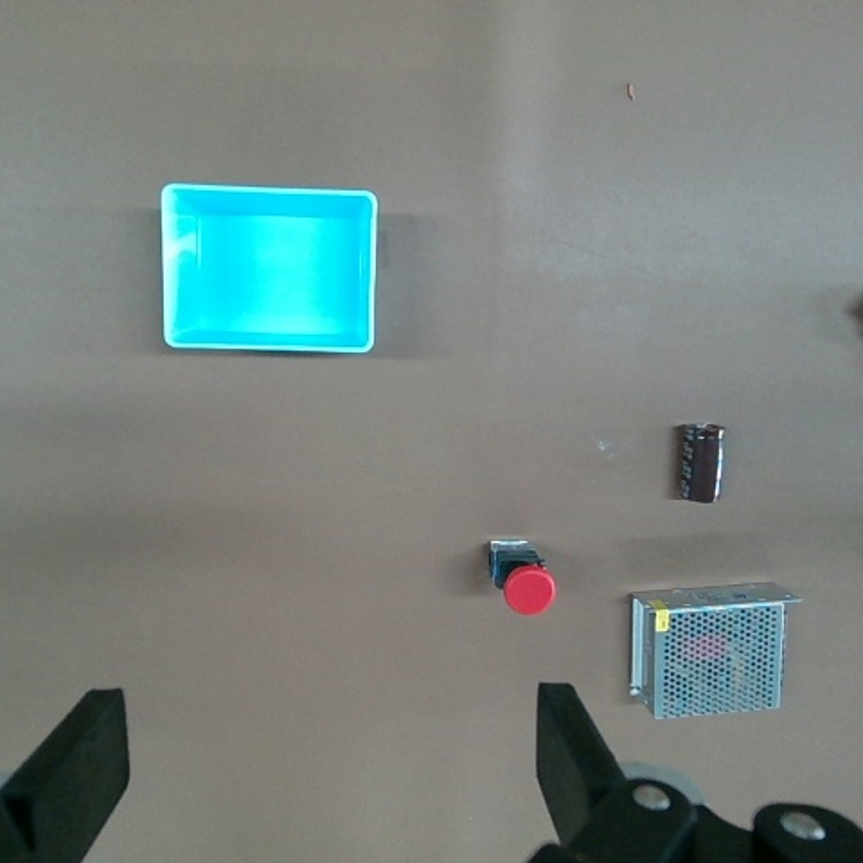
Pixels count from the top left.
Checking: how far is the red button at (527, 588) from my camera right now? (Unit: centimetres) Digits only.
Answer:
51.6
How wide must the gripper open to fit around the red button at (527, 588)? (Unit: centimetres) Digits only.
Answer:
3.8
